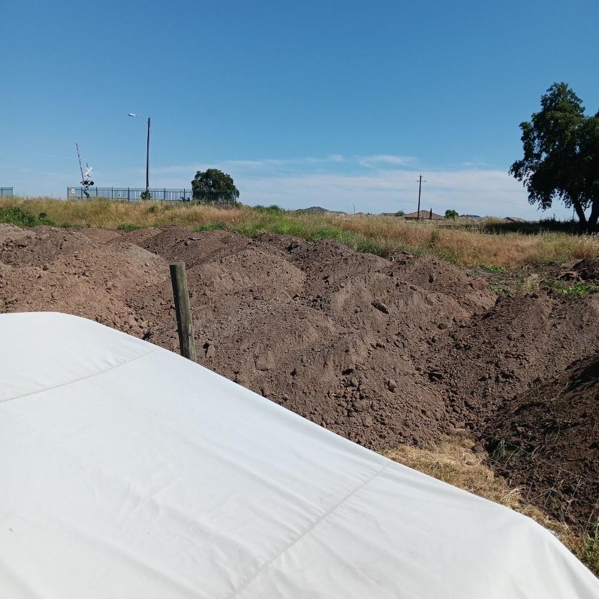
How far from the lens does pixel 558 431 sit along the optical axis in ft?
16.3

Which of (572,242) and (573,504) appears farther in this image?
(572,242)

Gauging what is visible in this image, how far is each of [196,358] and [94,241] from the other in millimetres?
11529

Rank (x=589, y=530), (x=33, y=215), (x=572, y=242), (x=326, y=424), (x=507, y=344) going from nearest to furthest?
(x=589, y=530) < (x=326, y=424) < (x=507, y=344) < (x=572, y=242) < (x=33, y=215)

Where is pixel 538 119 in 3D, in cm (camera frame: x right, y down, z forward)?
(1376, -1038, 3197)

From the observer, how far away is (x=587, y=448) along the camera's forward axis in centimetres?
459

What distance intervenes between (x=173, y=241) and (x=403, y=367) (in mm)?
10925

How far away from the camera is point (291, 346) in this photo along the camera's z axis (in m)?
6.68

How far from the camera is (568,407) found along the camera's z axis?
5.21 m

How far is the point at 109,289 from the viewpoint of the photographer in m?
10.1

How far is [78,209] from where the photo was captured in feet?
92.4

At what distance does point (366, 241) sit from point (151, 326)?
8.97m

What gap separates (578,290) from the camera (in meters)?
10.1

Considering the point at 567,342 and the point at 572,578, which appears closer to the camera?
the point at 572,578

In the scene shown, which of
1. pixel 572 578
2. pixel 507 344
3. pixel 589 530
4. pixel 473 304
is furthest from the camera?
pixel 473 304

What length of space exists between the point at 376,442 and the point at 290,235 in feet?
41.1

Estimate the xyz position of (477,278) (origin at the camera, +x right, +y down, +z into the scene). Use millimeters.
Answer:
(3643, -435, 11336)

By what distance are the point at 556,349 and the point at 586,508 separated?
3429 millimetres

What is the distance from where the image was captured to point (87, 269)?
417 inches

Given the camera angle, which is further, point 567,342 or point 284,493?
point 567,342

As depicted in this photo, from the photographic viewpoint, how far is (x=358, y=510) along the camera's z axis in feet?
6.73

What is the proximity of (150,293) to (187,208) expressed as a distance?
18152 mm

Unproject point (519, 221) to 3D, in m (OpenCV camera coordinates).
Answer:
(14.18, -5.00, 35.72)
